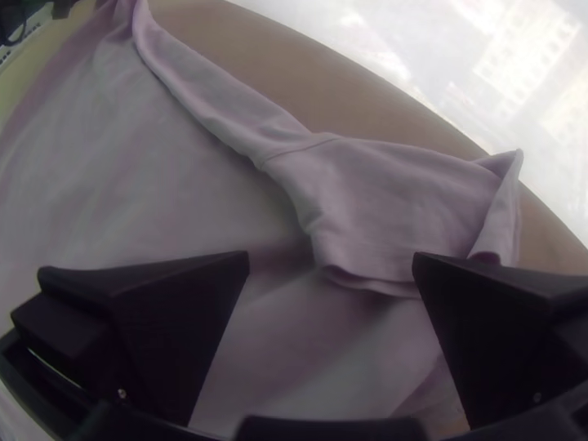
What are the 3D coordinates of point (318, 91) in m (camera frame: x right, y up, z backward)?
(0.018, 0.105, -0.213)

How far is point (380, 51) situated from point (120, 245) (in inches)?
19.83

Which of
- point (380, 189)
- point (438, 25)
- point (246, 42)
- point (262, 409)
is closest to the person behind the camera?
point (262, 409)

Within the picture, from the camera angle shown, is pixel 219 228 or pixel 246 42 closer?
pixel 219 228

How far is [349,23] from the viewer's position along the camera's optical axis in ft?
1.402

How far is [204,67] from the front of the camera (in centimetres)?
21.6

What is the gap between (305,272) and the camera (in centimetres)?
15.1

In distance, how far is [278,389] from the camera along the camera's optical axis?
129mm

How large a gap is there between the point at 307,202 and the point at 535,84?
0.397 meters

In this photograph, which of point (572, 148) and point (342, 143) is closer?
point (342, 143)

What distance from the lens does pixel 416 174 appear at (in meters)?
0.158

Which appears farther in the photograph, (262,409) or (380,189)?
(380,189)

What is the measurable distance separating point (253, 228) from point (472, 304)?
0.432 feet

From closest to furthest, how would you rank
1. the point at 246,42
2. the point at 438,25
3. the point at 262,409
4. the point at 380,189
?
1. the point at 262,409
2. the point at 380,189
3. the point at 246,42
4. the point at 438,25

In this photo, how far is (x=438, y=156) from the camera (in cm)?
16.3

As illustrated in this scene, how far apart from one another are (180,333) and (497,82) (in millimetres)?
476

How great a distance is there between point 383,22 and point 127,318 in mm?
521

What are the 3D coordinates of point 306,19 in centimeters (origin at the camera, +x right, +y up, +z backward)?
(1.3, 42.7, -48.9)

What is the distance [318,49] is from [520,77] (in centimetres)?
31.0

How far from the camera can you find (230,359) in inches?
5.60

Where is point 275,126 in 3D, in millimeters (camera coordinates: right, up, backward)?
(-13, 60, -173)

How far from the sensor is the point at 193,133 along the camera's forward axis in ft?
0.644

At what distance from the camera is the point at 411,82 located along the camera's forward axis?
0.433 m
